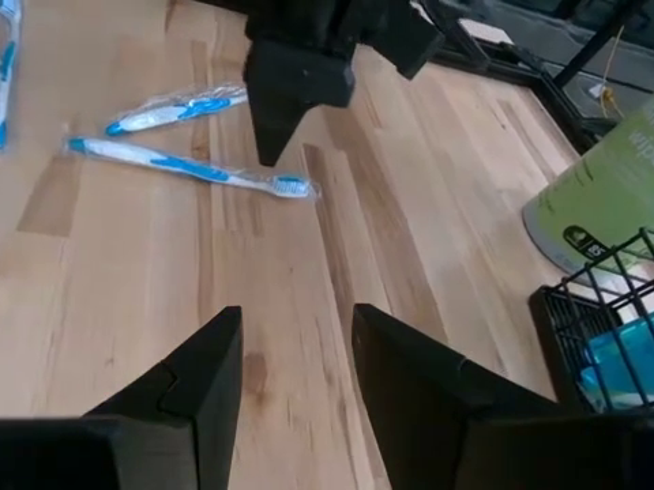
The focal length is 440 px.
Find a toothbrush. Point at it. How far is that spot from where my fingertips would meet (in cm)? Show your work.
Where the fingertips would meet: at (305, 321), depth ~ 10.9 cm
Toothbrush: at (285, 185), depth ~ 35.3 cm
Ahead = object depth - fingertip depth = 35.3 - 10.9 = 24.4 cm
Right of the fingertips ~ 0.8 cm
Down from the fingertips ~ -6.7 cm
Total distance = sqrt(ahead**2 + right**2 + down**2) = sqrt(24.4**2 + 0.8**2 + (-6.7)**2) = 25.3 cm
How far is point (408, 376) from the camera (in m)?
0.074
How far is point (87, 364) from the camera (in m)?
0.239
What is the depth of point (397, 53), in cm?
27.8
